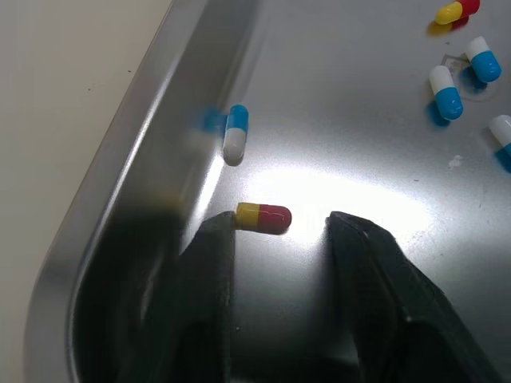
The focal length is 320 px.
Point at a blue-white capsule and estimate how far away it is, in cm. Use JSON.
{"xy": [483, 61], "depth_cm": 11.9}
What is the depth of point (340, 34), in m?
0.134
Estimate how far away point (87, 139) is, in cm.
12.0
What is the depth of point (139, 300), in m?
0.088
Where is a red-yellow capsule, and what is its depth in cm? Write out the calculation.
Position in the image: (265, 219)
Edges: (235, 215), (291, 221)
Apparent span = √((291 - 235)² + (221 - 215)²) = 56 px
True span ≈ 1.8 cm
Distance = focal length × true span / apparent span = 320 × 1.8 / 56 = 10.3 cm
